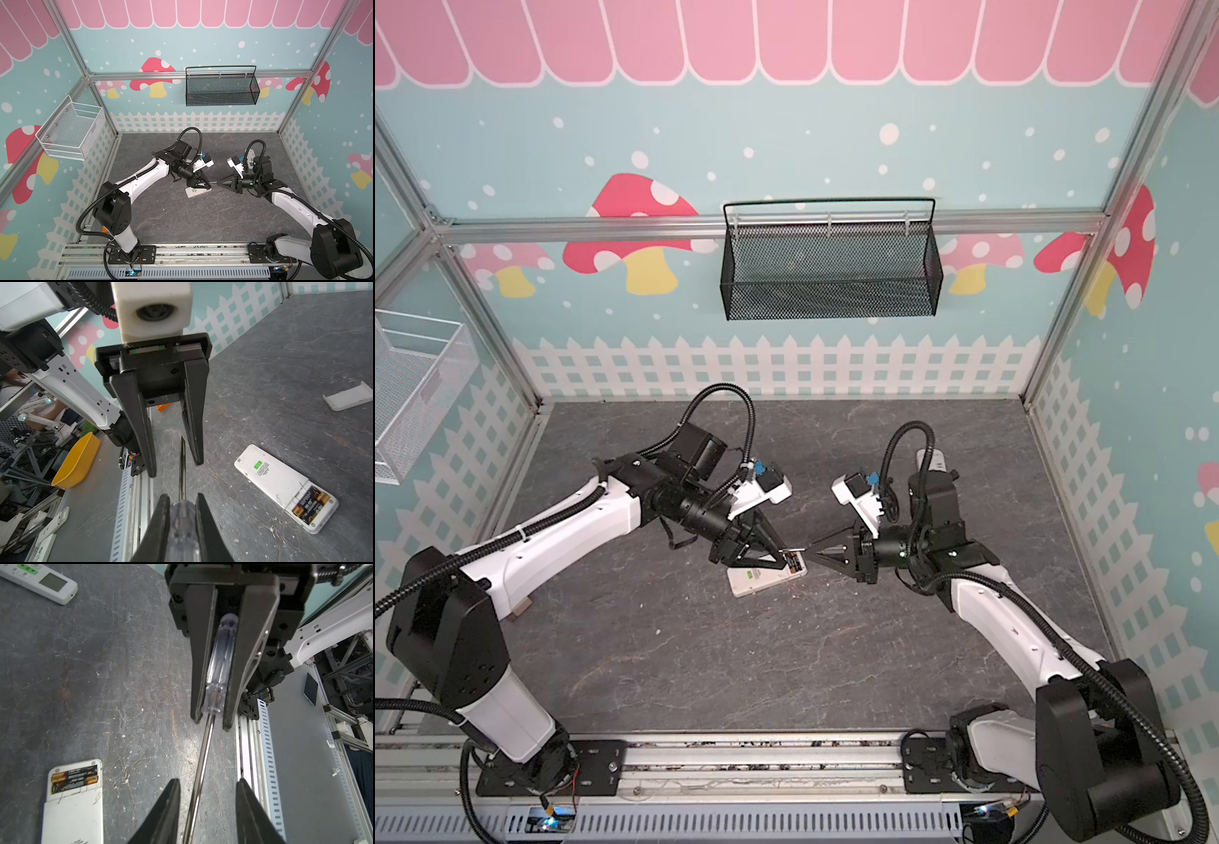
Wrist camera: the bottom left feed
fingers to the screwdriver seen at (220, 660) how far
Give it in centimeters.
7.4 centimetres

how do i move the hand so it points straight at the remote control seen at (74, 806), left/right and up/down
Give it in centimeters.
left: 15.8 centimetres and down: 10.3 centimetres

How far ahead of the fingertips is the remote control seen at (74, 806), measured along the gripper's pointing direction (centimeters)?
5.4 centimetres

